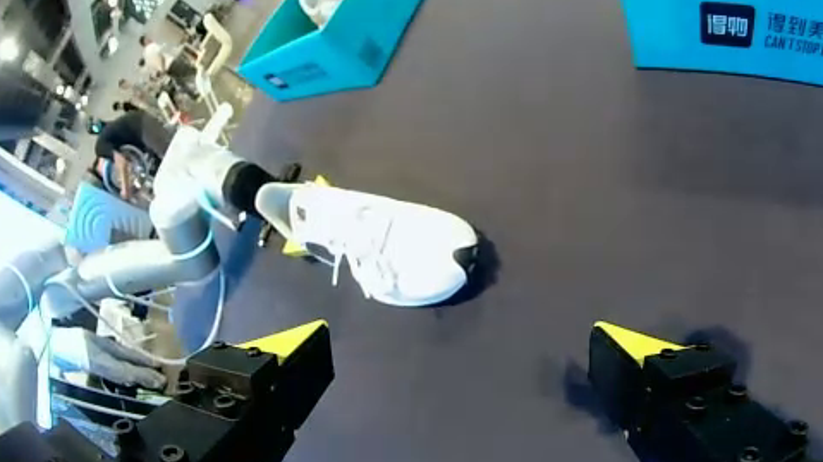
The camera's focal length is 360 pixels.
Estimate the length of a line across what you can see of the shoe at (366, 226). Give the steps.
Physical size ≈ 8.5 cm
Opposite edges: (355, 279), (373, 195)
Size in pixels = √((373 − 355)² + (279 − 195)²) = 86 px
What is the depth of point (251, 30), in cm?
394.1
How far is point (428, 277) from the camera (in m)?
0.312
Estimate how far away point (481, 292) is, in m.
0.347
